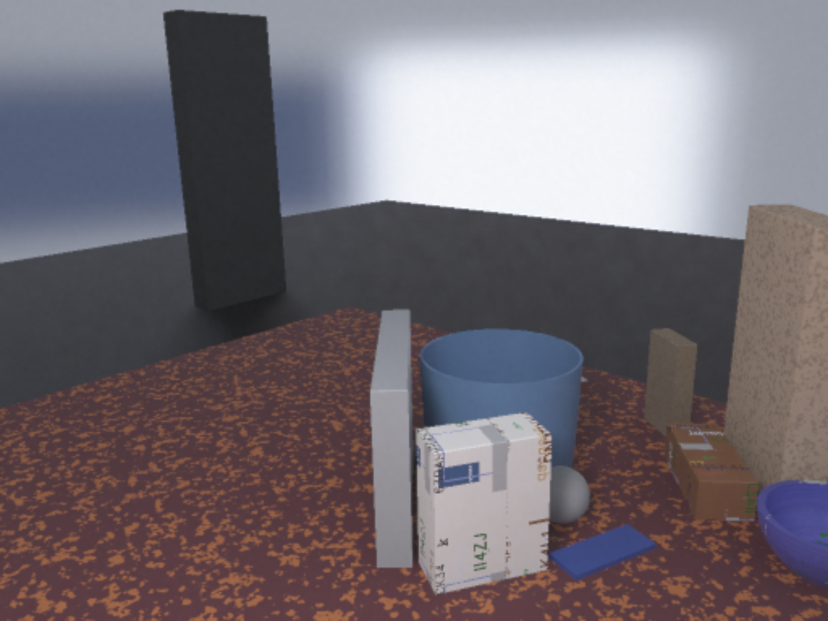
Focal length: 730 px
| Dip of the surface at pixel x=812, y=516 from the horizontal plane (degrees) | 59 |
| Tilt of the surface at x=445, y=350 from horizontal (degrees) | 88 |
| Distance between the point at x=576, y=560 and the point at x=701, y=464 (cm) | 13.0 |
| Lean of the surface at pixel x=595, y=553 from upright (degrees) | 90 |
